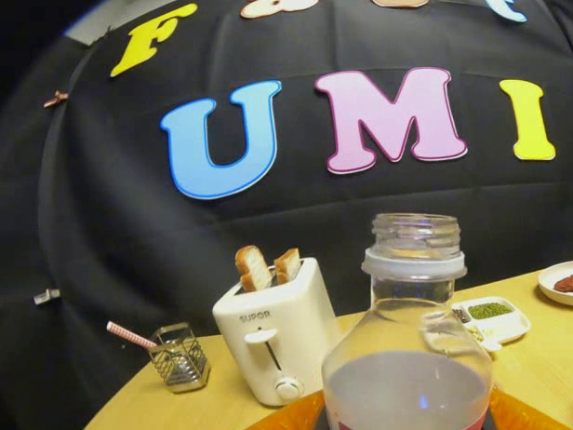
<question>Which is further into the scene, the white toaster at (276, 331) or the orange coaster at (537, 429)?</question>
<answer>the white toaster</answer>
<question>Which is further into the scene, pixel (535, 315) or pixel (190, 183)?</question>
<answer>pixel (190, 183)</answer>
<question>Which is further into the scene, pixel (441, 140) or pixel (224, 425)?</question>
<answer>pixel (441, 140)</answer>
